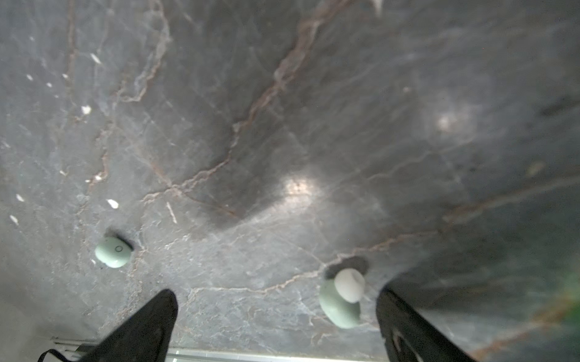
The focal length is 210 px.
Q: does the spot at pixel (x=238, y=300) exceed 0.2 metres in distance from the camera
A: no
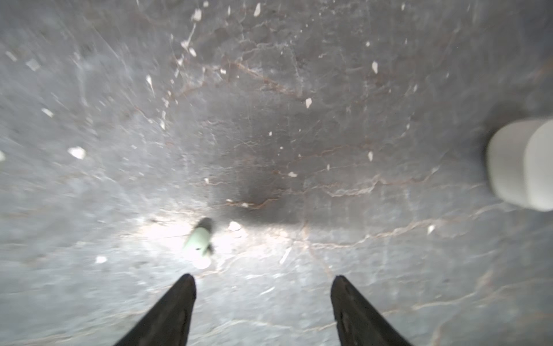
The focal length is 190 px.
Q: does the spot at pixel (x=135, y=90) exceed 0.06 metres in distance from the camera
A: yes
